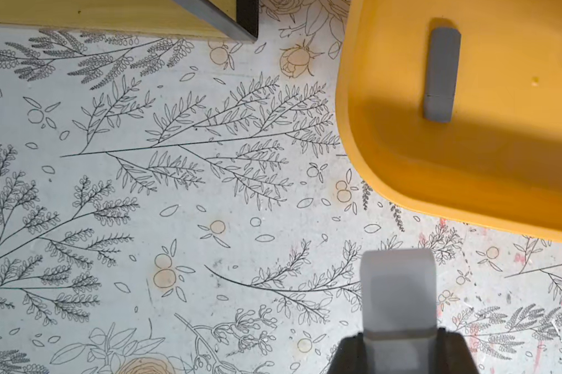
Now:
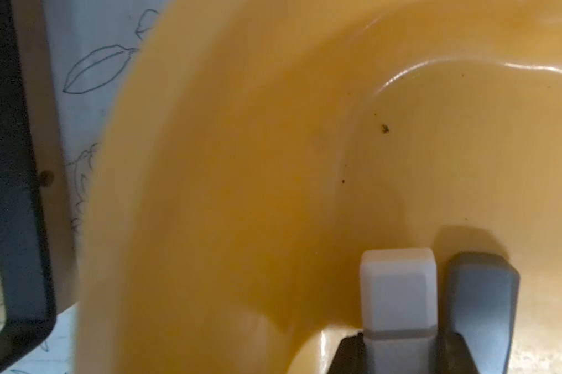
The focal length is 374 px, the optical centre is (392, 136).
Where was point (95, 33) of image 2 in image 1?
out of view
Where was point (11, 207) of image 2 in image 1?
out of view
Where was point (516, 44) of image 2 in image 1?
out of view
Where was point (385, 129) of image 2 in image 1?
out of view
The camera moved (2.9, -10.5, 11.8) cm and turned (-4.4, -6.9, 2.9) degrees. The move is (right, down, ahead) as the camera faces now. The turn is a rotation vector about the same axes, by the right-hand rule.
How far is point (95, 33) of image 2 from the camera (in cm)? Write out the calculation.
Match in image 1: out of view, so can't triangulate
Estimated depth ≈ 9.3 cm
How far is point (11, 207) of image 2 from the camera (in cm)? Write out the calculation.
Match in image 1: out of view, so can't triangulate
Estimated depth ≈ 8.5 cm
